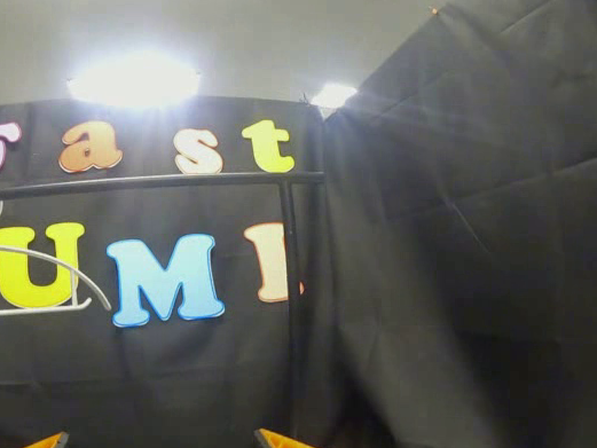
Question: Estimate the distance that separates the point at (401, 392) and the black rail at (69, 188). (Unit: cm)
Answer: 91.5 centimetres

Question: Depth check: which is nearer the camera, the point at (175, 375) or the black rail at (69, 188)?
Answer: The black rail at (69, 188)

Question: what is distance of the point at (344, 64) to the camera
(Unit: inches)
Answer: 117.0 inches

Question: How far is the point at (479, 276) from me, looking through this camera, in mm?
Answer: 750 millimetres

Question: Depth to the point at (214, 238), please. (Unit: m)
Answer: 1.183 metres

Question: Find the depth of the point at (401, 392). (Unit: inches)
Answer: 33.6 inches

